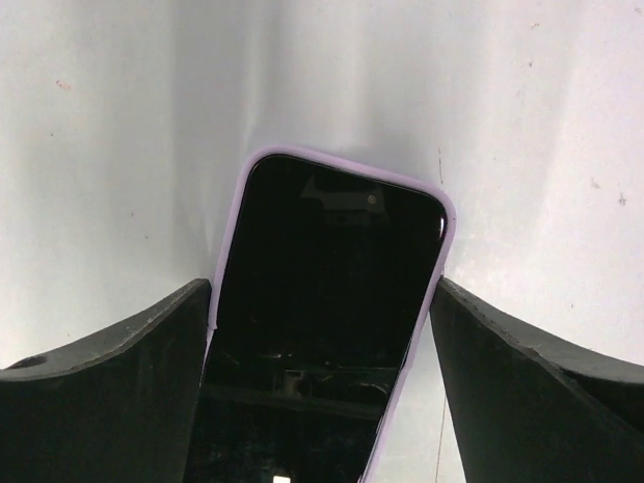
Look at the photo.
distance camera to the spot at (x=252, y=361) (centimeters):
14.8
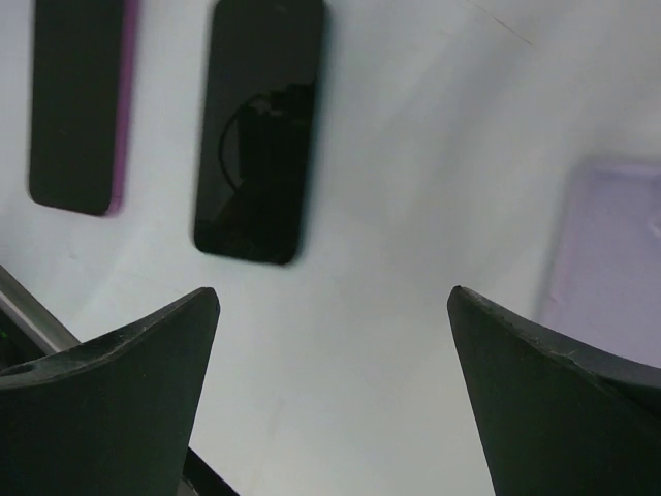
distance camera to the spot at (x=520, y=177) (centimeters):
20.9
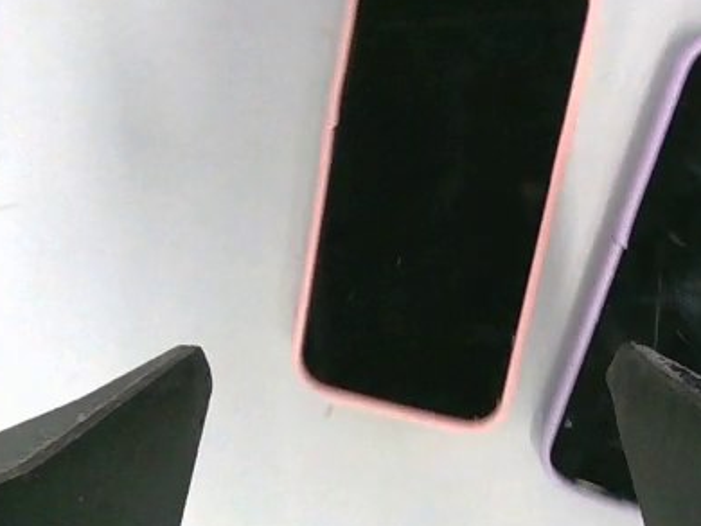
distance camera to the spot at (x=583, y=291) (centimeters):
22.3
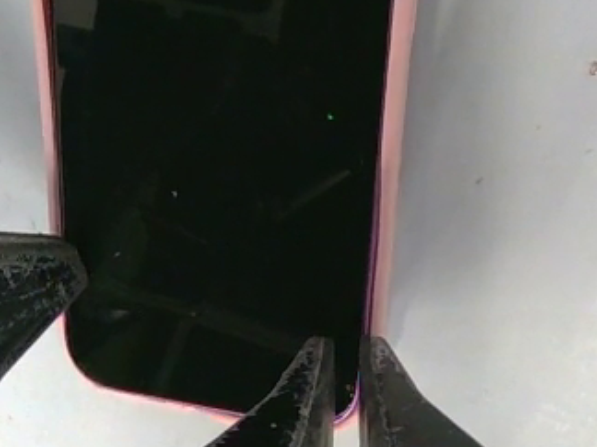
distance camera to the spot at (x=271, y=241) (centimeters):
15.4
